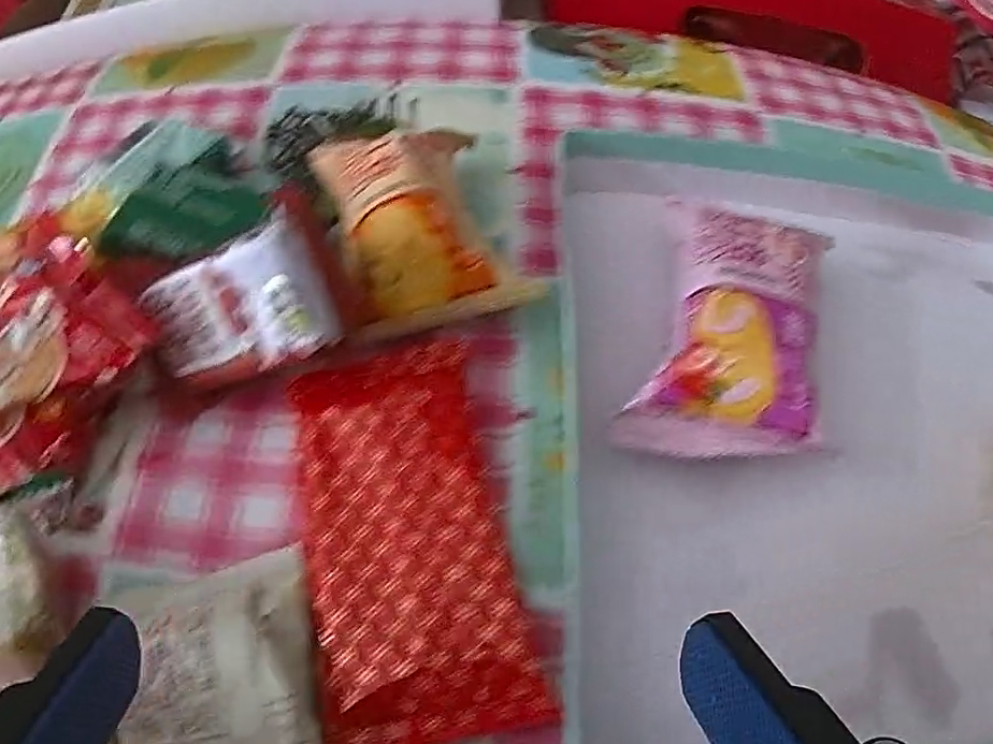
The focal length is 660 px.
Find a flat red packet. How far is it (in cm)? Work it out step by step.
Pixel: (411, 523)
Edges: (305, 570), (505, 528)
Apparent size = √((505 - 305)² + (570 - 528)²) = 204 px
Actual size ≈ 5.6 cm
Distance from the camera = focal length · actual size / apparent size = 660 · 5.6 / 204 = 18.1 cm
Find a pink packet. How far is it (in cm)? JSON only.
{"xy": [732, 336], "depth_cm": 16.9}
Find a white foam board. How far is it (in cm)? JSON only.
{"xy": [232, 8], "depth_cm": 35.6}
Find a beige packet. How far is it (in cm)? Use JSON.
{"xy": [220, 725], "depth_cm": 14.8}
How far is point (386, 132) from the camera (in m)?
0.287
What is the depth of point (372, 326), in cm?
21.1
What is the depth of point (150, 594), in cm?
18.7
